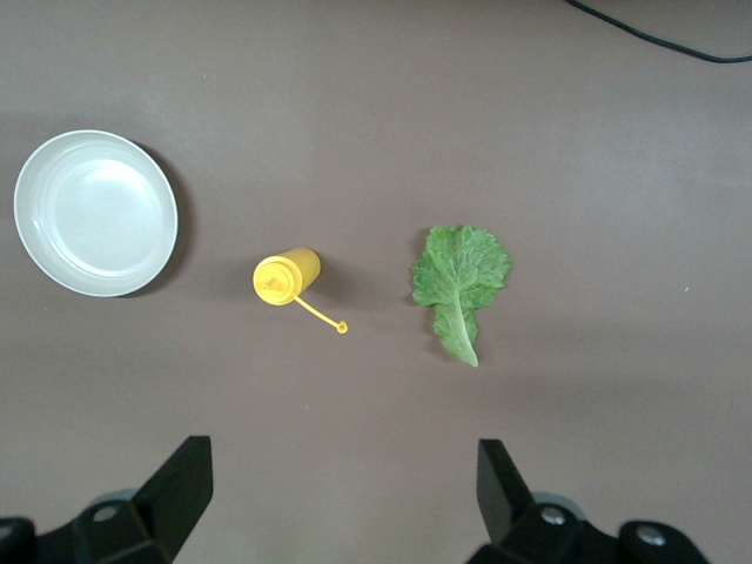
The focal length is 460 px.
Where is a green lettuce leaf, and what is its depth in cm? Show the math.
Position in the image: (463, 264)
Opposite edges: (438, 337), (475, 227)
Size in pixels = sqrt((475 - 438)^2 + (337 - 227)^2) = 116 px
Physical size: about 14.2 cm
Depth = focal length * physical size / size in pixels = 460 * 14.2 / 116 = 56.3 cm
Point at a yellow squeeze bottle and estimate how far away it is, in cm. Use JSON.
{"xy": [283, 275], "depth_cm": 42.4}
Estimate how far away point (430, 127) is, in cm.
54.6
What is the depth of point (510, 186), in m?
0.56
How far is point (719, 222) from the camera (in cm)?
55.9
